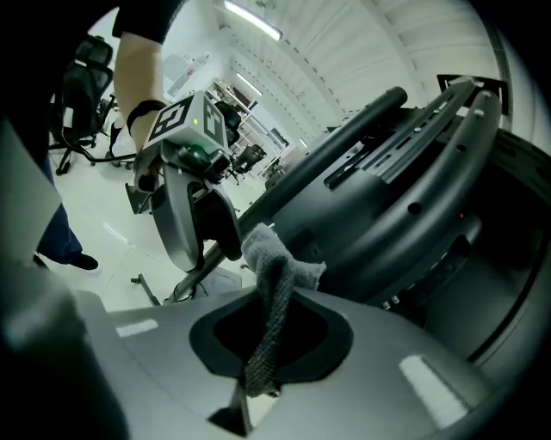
Comparing the point at x=247, y=146 with the grey cloth seen at x=275, y=280, the nearer to the camera is the grey cloth seen at x=275, y=280.
The camera sees the point at x=353, y=168 at a depth of 27.7 cm.
The distance from the grey cloth seen at x=275, y=280 to the point at x=176, y=224 is 8.6 cm.
The scene depth at the point at x=315, y=191 is 33.5 cm.
The z-distance from the camera to the point at x=176, y=224 is 8.6 cm.
The point at x=279, y=222 is at a depth of 36.6 cm.
Checking the point at x=392, y=230 against the point at x=262, y=286, the farther from the camera turns out to be the point at x=392, y=230.
